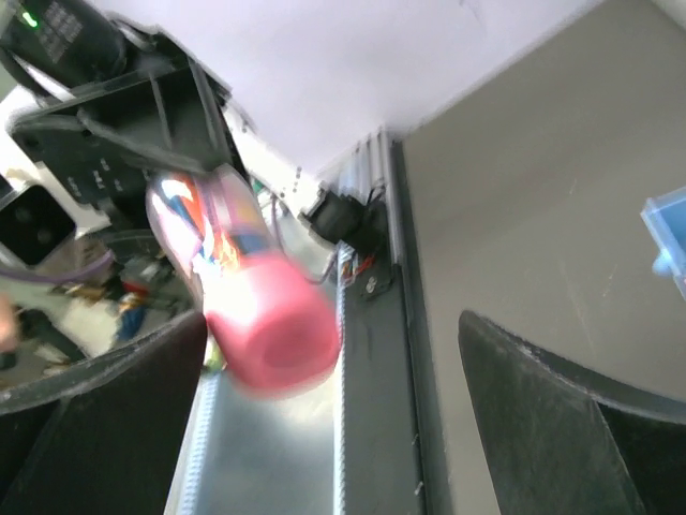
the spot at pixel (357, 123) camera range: 899 millimetres
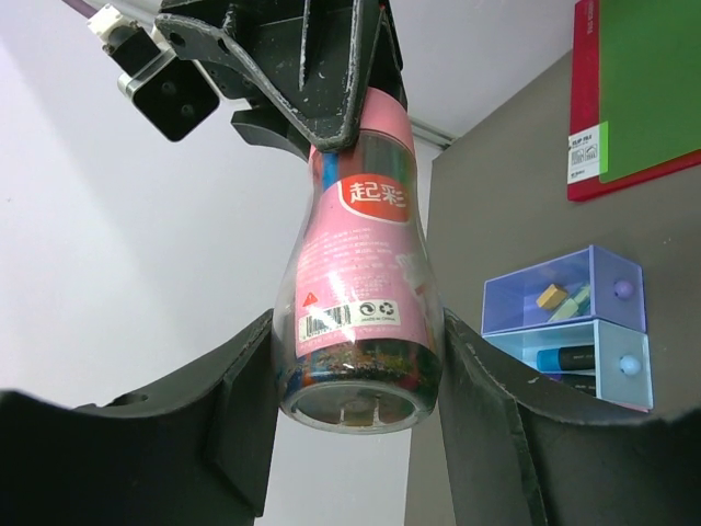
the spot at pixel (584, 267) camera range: 477 millimetres
